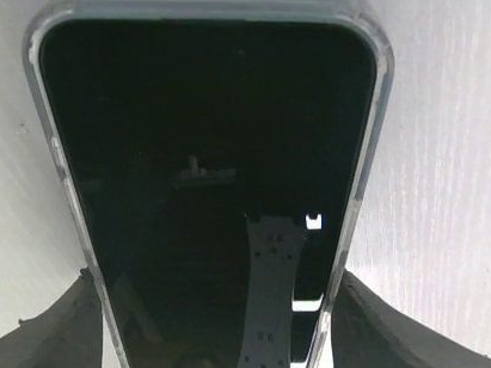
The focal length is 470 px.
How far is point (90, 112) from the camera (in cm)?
10.5
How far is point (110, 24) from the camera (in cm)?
9.2
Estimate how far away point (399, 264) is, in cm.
15.7
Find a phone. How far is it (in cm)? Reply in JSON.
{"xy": [210, 117], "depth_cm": 10.5}
